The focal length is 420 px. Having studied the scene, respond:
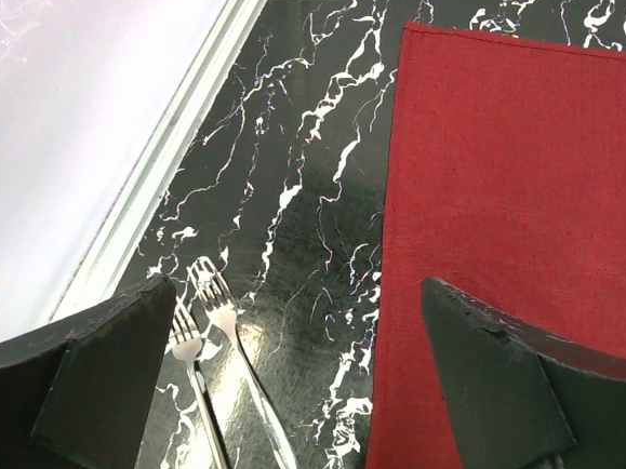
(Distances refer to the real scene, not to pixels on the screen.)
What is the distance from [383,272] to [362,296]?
0.028 meters

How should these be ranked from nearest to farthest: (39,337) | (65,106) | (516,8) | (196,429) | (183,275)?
(39,337) → (65,106) → (196,429) → (183,275) → (516,8)

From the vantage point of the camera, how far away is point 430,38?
441 mm

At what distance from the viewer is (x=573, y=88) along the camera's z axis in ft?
1.391

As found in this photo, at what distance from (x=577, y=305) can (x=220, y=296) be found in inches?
12.48

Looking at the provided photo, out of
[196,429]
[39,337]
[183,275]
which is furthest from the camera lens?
[183,275]

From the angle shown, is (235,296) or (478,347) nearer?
(478,347)

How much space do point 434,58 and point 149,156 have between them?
1.001ft

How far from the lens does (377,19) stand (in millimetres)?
448

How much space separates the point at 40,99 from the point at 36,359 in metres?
0.303

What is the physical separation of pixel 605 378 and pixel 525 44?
466 mm

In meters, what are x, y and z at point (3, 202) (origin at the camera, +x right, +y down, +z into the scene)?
(-0.233, -0.024, 0.310)

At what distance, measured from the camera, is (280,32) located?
444 mm

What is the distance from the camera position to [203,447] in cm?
34.6

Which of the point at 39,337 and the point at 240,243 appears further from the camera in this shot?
the point at 240,243

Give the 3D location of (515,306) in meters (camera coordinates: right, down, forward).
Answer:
(0.178, 0.063, 0.373)

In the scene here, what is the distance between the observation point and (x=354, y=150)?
16.16 inches

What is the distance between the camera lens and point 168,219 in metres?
0.395

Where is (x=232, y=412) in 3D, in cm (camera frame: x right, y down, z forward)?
(-6.7, 15.0, 35.3)

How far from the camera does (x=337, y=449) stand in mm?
346

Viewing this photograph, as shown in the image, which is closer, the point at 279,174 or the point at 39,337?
the point at 39,337

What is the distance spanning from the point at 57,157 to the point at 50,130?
25mm

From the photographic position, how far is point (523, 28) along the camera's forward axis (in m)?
0.443
